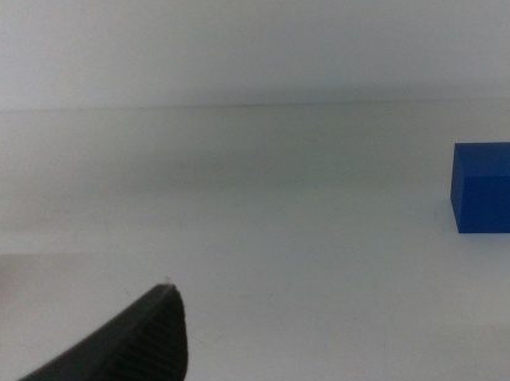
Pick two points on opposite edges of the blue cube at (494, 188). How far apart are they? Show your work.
True size ≈ 6.9 cm
Opposite edges: (494, 142), (494, 232)
Size in the image = 232 - 142 = 90 px
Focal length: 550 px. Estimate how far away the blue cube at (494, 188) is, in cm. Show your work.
Distance from the camera = focal length * true size / size in the image = 550 * 6.9 / 90 = 42.2 cm
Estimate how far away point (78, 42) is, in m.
0.624
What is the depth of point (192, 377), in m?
0.316
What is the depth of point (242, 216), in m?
0.452
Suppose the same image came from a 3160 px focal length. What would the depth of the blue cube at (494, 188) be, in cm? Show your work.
Distance from the camera = focal length * true size / size in the image = 3160 * 6.9 / 90 = 242.3 cm
